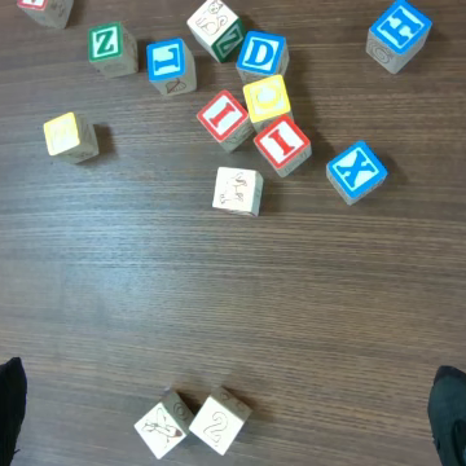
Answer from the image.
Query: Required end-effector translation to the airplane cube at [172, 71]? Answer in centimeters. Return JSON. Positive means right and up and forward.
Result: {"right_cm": -4.4, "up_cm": 5.0, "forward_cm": 27.1}
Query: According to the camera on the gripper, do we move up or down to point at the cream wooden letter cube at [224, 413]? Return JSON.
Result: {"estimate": "down"}
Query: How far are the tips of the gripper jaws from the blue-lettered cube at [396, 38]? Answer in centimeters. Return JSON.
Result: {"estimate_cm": 27.7}
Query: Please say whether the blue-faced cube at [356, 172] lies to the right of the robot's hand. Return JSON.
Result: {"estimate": true}
